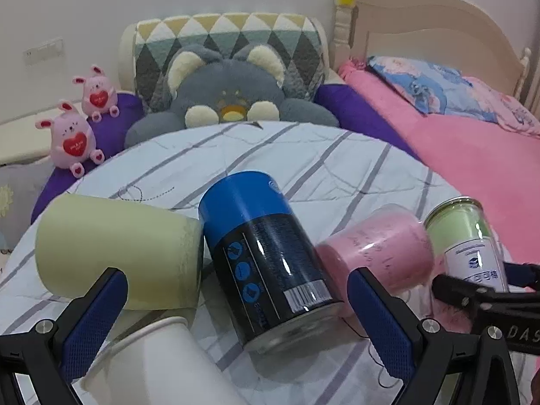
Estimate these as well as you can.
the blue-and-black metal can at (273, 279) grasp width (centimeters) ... 5.8
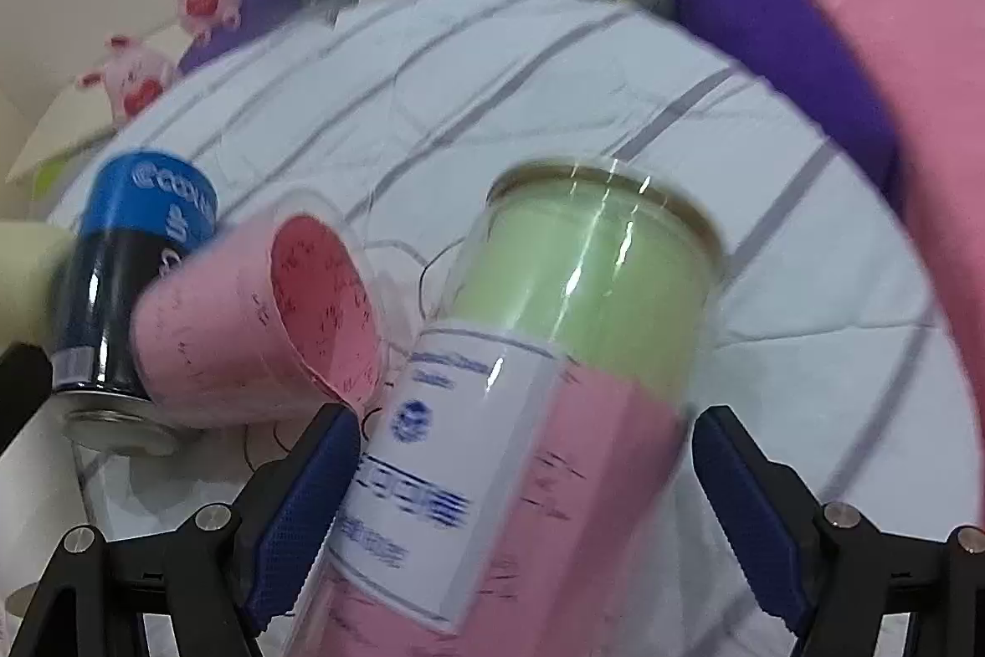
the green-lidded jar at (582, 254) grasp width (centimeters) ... 5.4
